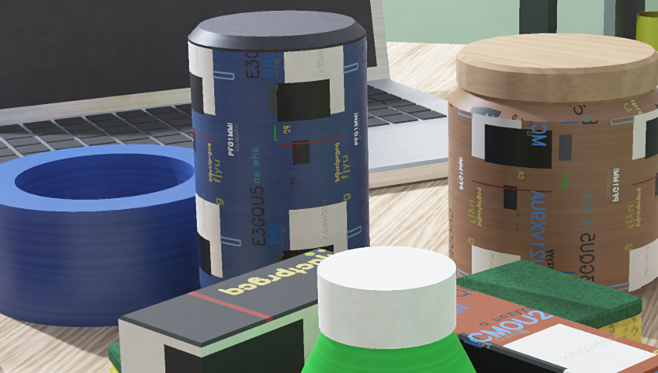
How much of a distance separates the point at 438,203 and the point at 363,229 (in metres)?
0.200

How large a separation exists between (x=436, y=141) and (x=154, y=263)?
27.5 centimetres

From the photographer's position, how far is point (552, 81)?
23.39 inches

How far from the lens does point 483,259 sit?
62.4cm

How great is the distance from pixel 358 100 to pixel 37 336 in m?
0.160

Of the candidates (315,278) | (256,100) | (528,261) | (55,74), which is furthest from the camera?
(55,74)

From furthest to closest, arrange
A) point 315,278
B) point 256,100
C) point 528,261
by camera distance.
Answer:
1. point 528,261
2. point 256,100
3. point 315,278

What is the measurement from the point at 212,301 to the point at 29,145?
0.496 metres

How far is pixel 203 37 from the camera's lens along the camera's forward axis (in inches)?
21.82

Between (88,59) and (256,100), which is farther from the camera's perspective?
(88,59)

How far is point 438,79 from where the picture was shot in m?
1.072

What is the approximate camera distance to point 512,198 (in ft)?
1.996

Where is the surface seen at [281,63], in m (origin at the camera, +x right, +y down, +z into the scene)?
(-0.017, -0.043, 0.540)

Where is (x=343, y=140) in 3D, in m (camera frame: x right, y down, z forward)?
(0.005, -0.017, 0.558)

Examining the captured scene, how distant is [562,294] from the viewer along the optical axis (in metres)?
0.563

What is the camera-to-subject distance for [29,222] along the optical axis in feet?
1.991

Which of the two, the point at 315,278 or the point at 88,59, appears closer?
the point at 315,278

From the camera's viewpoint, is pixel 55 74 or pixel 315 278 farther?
pixel 55 74

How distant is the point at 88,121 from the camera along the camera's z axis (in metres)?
0.917

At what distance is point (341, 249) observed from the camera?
0.567 metres

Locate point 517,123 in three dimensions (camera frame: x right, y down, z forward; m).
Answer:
(0.073, -0.025, 0.599)

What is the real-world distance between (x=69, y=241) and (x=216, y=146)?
0.279 ft

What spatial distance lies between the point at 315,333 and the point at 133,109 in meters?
0.579
